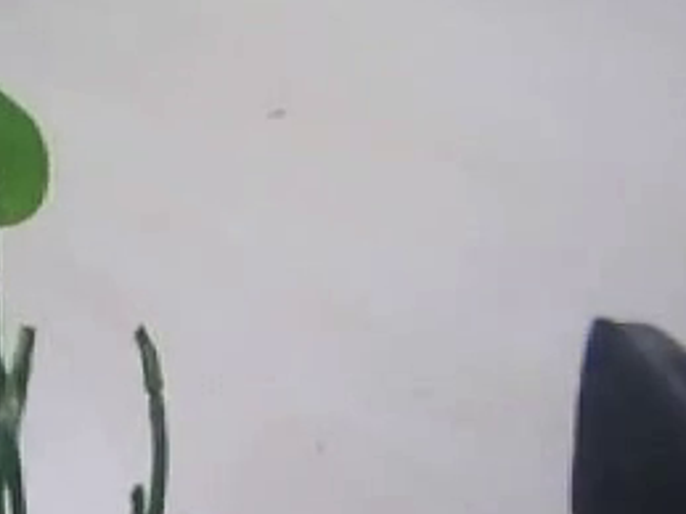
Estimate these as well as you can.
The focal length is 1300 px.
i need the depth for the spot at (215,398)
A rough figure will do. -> It's roughly 48 centimeters from the lens.
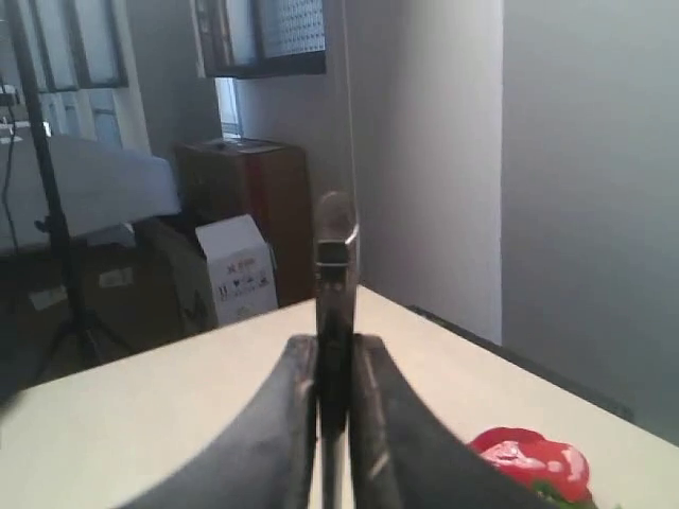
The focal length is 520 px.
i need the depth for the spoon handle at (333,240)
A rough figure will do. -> It's roughly 10 centimeters from the lens.
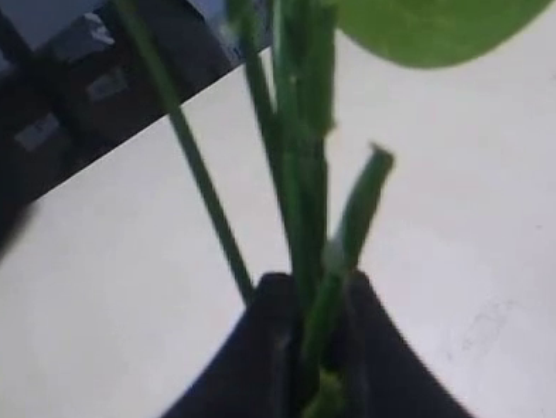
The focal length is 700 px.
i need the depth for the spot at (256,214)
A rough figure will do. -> It's roughly 49 centimeters from the lens.
